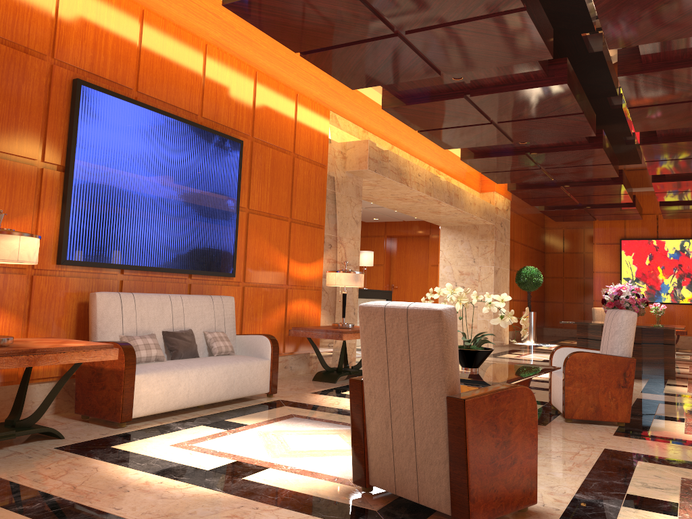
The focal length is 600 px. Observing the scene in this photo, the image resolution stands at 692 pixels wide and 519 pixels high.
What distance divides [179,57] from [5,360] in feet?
11.0

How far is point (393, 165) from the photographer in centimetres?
899

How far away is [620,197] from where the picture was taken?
12575 millimetres

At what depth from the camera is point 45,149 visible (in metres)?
4.47

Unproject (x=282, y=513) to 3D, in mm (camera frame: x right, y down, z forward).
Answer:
(-283, 1247, 2682)

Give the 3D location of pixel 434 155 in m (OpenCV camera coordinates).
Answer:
(1.67, -1.51, 11.33)

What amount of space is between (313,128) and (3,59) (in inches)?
157

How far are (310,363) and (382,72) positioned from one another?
145 inches

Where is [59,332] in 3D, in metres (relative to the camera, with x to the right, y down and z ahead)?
(-2.18, 0.73, 4.55)

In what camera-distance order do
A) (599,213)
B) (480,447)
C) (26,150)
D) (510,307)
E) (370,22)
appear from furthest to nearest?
(510,307) → (599,213) → (370,22) → (26,150) → (480,447)

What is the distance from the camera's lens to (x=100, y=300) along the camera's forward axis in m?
4.58

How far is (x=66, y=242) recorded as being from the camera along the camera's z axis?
4549mm

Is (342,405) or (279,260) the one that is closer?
(342,405)

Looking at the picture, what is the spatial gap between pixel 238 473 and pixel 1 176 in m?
2.66

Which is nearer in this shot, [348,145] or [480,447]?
[480,447]

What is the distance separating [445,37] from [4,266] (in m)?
3.96

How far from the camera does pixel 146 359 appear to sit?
4640 millimetres

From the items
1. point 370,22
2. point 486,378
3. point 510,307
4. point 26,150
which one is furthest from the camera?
point 510,307

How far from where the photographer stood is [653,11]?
15.3 feet

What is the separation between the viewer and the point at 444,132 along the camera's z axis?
8223 millimetres

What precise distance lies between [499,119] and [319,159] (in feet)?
7.70

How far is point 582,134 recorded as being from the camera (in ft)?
26.4

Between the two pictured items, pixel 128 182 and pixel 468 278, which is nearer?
pixel 128 182
